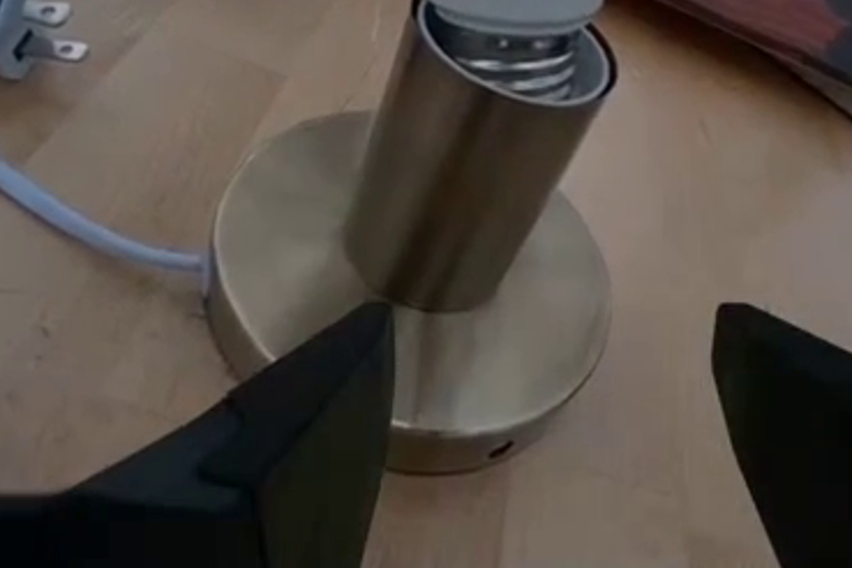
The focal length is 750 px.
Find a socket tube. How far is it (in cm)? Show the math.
Pixel: (465, 165)
Edges: (372, 128), (555, 184)
Span in the image = sqrt((555 - 372)^2 + (184 - 128)^2) = 191 px
Physical span ≈ 3.8 cm
Depth = focal length * physical span / span in the image = 750 * 3.8 / 191 = 14.9 cm
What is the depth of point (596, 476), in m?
0.171
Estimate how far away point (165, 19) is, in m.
0.233
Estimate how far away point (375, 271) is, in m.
0.164
